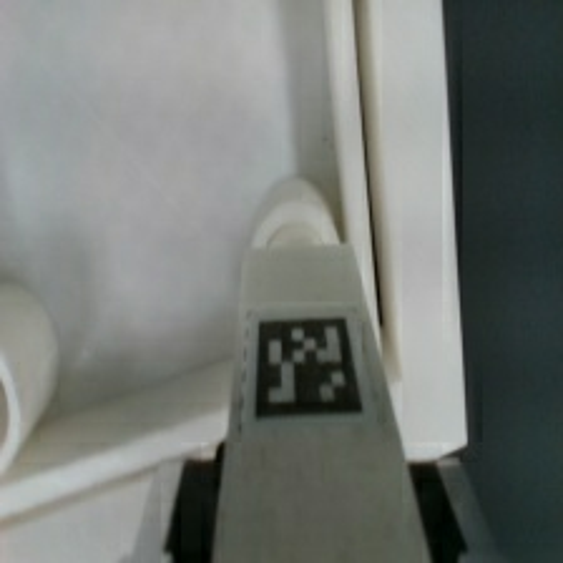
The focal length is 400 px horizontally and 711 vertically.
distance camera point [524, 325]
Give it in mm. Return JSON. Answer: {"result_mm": 162}
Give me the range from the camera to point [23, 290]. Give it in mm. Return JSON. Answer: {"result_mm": 158}
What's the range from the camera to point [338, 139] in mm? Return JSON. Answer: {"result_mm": 128}
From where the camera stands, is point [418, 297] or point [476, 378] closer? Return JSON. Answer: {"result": "point [418, 297]"}
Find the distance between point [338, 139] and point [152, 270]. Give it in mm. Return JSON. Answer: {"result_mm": 79}
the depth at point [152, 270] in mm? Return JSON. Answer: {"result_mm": 157}
